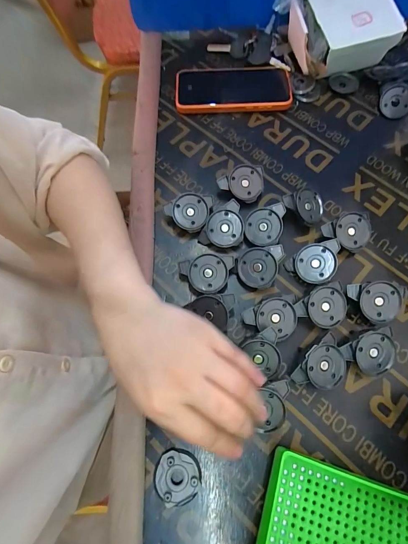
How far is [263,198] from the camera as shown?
1.222 feet

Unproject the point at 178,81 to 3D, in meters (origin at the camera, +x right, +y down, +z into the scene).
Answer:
(-0.039, -0.291, 0.446)

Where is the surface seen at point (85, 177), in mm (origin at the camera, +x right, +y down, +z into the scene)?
(-121, -96, 298)

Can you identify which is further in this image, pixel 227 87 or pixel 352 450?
pixel 227 87

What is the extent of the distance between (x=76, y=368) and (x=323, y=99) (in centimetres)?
50.0

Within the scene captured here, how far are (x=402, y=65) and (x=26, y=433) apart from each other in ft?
2.228

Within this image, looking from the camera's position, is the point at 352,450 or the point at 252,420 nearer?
the point at 252,420

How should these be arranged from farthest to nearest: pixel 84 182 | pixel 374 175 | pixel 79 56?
pixel 79 56
pixel 374 175
pixel 84 182

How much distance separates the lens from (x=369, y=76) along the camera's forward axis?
44.1 cm

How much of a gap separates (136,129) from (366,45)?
0.333m

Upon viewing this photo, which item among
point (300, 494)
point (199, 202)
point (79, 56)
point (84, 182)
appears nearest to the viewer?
point (300, 494)

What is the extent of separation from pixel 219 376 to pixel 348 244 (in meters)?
0.232

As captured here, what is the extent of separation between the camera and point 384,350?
287 mm

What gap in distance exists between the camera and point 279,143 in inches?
15.95

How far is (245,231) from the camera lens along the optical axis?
1.127 feet

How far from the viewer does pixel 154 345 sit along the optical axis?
0.662 feet

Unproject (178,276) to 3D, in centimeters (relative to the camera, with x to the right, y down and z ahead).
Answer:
(-3.0, 0.5, 33.7)

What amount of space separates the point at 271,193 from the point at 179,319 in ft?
0.754

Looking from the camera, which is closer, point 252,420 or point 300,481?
point 252,420

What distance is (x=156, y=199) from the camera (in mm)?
376

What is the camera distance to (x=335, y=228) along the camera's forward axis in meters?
0.334

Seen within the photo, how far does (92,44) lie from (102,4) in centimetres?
74.5

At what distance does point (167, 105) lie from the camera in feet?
1.427
